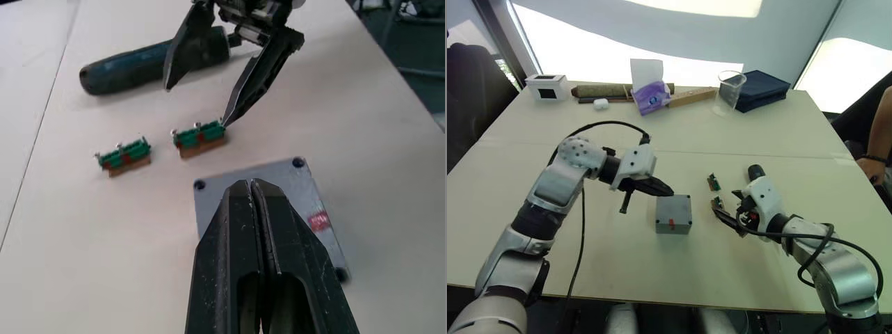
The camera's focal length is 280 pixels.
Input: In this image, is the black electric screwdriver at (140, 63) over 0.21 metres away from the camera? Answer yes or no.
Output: yes
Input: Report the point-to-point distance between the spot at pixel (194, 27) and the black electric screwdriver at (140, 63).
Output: approx 0.096 metres
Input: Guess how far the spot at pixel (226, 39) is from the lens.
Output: Roughly 0.272 metres.
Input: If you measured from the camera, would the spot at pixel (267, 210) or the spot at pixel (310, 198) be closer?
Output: The spot at pixel (267, 210) sits closer.
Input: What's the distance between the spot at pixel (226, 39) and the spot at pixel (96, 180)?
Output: Straight line: 0.187 metres.
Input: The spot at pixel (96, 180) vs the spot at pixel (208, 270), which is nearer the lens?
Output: It looks like the spot at pixel (208, 270) is nearer.
